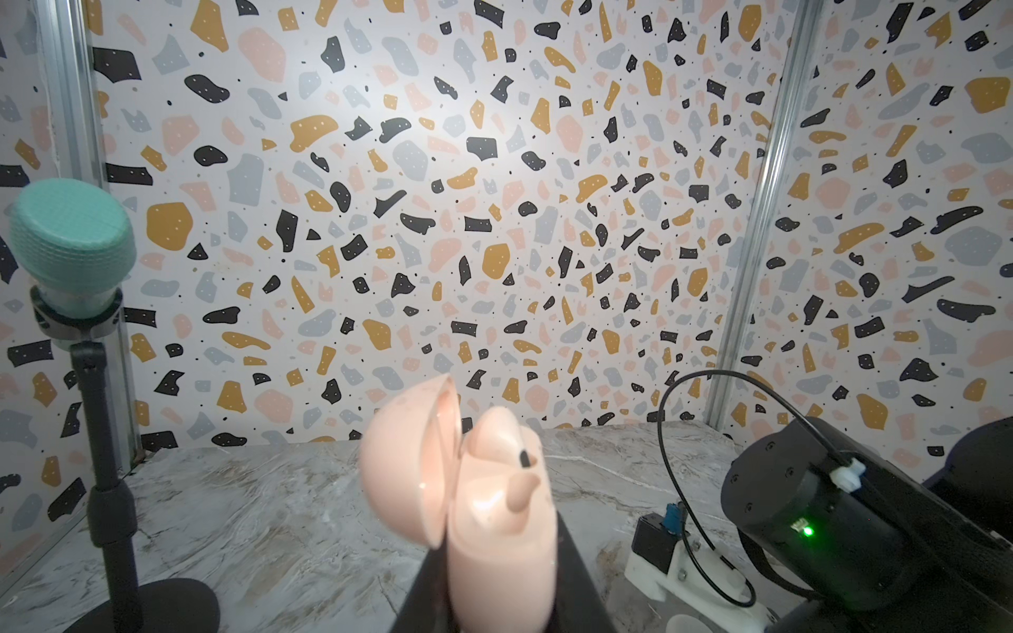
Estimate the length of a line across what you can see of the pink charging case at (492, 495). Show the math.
Actual size ≈ 3.1 cm
Opposite edges: (426, 546), (543, 458)
Size in pixels = √((543 − 426)² + (546 − 458)²) = 146 px
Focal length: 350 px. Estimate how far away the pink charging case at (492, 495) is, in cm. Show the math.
Depth = focal length × actual size ÷ size in pixels = 350 × 3.1 ÷ 146 = 7.4 cm
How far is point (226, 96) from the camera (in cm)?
49.6
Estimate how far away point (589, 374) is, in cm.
81.1
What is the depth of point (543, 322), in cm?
74.7
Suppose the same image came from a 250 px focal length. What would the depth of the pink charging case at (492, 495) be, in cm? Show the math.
Depth = focal length × actual size ÷ size in pixels = 250 × 3.1 ÷ 146 = 5.3 cm
